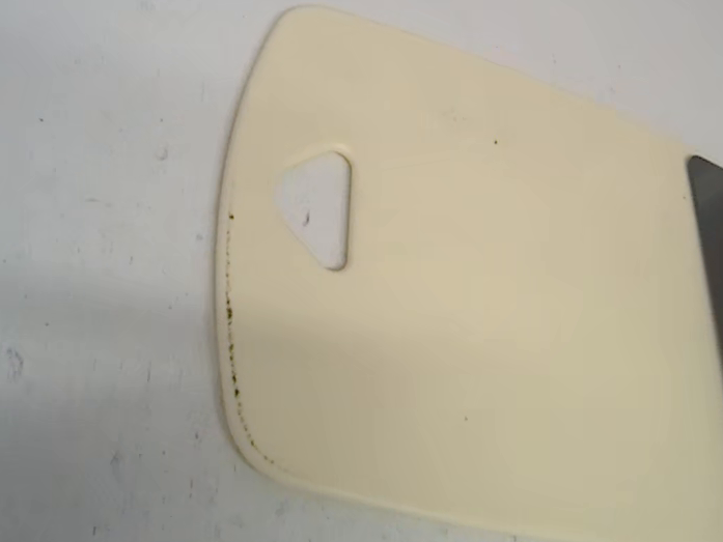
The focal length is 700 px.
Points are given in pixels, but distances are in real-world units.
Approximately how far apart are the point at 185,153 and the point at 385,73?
9.3 centimetres

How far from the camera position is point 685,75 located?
0.402 m

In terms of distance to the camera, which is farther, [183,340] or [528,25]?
[528,25]

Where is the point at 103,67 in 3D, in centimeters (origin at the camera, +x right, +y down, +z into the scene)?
(-8.5, -6.3, 22.2)

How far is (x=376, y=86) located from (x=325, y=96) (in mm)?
25

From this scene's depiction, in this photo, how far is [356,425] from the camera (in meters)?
0.211

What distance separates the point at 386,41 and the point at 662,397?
17.0 centimetres

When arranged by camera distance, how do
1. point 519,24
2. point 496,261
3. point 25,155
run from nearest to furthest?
point 25,155 < point 496,261 < point 519,24

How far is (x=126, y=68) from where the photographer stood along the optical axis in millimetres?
226

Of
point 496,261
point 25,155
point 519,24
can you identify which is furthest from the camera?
point 519,24

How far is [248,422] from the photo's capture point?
0.196 m

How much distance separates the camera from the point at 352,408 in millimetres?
212

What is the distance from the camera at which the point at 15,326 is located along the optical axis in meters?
0.180

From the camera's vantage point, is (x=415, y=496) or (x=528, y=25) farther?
(x=528, y=25)

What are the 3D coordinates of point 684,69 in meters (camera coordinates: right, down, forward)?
(0.189, -0.112, 0.404)

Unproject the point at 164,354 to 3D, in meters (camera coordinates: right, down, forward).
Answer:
(-0.055, 0.021, 0.196)

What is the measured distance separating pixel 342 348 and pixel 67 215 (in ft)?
0.293

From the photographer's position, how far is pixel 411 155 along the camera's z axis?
0.867 ft

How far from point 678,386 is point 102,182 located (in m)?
0.227

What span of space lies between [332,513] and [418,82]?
0.528 feet

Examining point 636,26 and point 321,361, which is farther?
point 636,26

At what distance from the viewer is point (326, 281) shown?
223mm

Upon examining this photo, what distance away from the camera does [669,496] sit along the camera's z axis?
0.859ft
